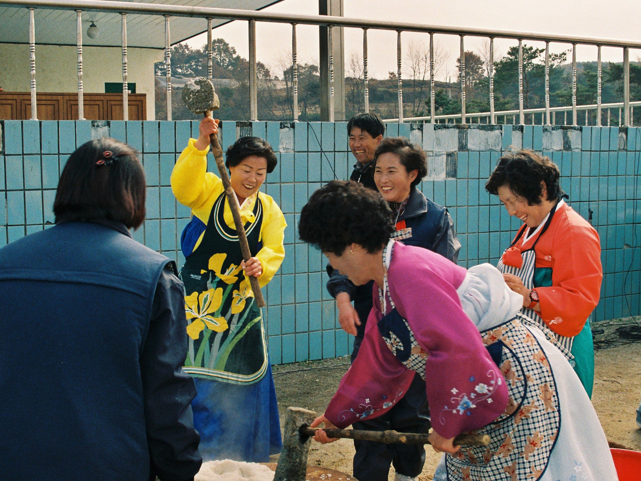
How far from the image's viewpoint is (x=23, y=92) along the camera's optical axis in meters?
11.7

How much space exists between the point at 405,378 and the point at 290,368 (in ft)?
10.5

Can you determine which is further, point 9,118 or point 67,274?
point 9,118

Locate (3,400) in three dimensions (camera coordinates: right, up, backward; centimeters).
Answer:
(-72, -36, -152)

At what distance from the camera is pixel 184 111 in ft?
21.8

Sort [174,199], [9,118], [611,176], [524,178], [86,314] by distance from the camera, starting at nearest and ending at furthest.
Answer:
[86,314]
[524,178]
[174,199]
[611,176]
[9,118]

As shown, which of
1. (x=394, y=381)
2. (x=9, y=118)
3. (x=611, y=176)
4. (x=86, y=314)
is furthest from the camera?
(x=9, y=118)

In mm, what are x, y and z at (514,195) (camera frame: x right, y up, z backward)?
(834, 196, -2880)

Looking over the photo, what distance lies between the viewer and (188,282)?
3.31 meters

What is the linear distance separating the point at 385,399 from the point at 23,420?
1.13 m

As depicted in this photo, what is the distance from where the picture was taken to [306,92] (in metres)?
6.01

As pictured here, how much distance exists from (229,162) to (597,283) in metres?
1.76

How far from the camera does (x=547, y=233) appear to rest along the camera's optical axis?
283 centimetres

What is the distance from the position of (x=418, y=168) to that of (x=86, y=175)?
1.90 m

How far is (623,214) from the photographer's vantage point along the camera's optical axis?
22.9ft

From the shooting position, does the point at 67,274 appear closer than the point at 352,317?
Yes

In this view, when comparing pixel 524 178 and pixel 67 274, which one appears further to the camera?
pixel 524 178

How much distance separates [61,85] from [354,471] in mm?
15256

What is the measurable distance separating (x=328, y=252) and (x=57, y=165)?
3.10m

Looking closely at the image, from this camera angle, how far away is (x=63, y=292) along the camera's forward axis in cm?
152

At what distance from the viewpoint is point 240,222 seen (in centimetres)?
306

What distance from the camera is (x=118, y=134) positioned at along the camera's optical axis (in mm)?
4646

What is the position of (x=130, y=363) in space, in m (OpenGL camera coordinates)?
(-0.44, -0.28, -1.53)
